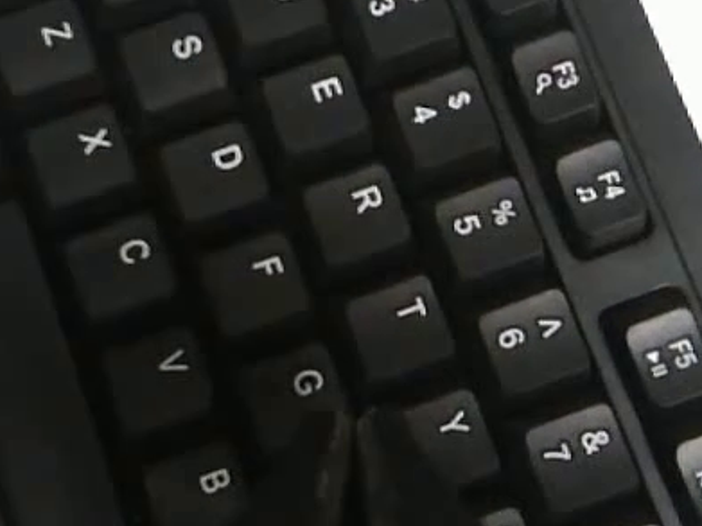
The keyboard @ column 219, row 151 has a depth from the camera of 5.5 inches.
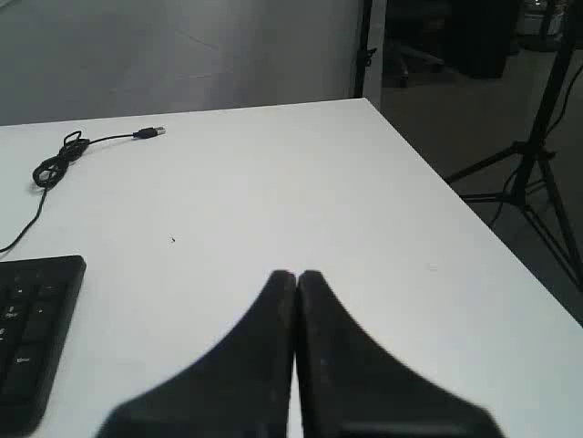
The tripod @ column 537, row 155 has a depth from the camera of 48.3 inches.
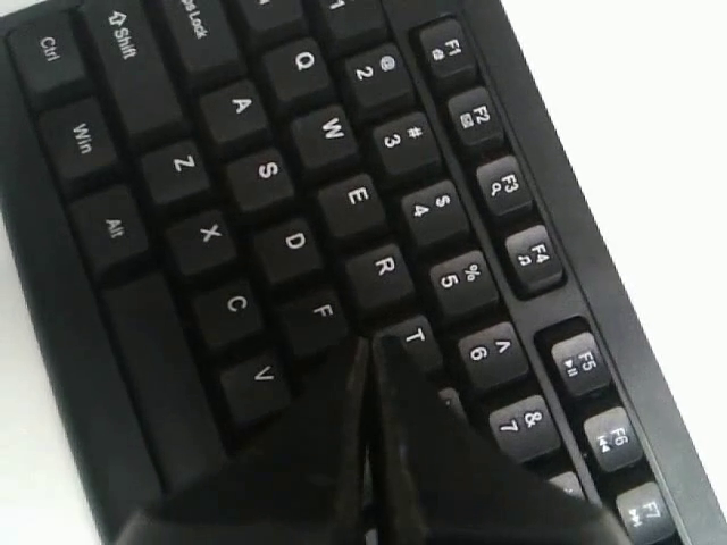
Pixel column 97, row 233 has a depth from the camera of 5.5 inches.
